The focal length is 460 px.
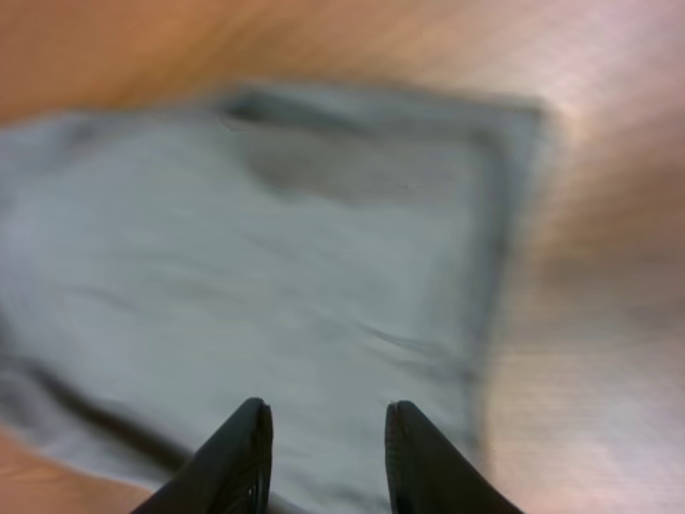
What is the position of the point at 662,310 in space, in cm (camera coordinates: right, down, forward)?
(12.2, 2.0, 17.9)

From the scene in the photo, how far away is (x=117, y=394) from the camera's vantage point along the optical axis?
0.372 metres

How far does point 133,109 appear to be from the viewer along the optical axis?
0.947ft

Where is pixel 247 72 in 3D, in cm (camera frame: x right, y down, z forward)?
(-5.0, -9.7, 24.2)

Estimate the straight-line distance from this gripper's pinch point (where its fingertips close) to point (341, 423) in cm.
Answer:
18.2

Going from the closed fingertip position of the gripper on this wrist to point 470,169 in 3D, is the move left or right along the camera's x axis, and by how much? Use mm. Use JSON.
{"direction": "right", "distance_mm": 58}

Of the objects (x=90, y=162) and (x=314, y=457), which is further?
(x=90, y=162)

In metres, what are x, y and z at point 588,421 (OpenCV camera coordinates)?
(0.106, 0.071, 0.201)

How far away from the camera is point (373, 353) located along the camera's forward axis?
246 millimetres

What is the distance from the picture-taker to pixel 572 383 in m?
0.201

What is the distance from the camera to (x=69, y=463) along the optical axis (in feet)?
1.448

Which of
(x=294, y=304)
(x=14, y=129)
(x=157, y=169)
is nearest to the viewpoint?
(x=294, y=304)

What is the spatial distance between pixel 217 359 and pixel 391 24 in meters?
0.223

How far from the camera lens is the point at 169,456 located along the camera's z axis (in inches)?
14.07

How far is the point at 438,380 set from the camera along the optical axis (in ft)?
0.758

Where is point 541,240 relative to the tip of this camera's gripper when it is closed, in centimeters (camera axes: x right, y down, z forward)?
(8.5, -4.1, 9.8)

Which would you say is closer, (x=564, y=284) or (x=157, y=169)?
(x=564, y=284)

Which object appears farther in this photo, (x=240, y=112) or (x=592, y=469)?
(x=240, y=112)

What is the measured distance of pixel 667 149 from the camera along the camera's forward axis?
0.547ft

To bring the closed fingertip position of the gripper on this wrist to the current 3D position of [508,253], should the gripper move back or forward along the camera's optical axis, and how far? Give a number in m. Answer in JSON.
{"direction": "forward", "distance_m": 0.106}

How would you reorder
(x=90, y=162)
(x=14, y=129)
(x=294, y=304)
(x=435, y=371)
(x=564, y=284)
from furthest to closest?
(x=14, y=129) > (x=90, y=162) > (x=294, y=304) > (x=435, y=371) > (x=564, y=284)

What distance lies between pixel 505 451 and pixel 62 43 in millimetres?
370

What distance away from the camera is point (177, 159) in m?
0.280

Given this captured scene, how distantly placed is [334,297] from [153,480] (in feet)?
0.841

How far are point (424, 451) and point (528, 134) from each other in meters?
0.153

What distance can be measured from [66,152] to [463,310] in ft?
0.988

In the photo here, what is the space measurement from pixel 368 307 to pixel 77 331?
277 millimetres
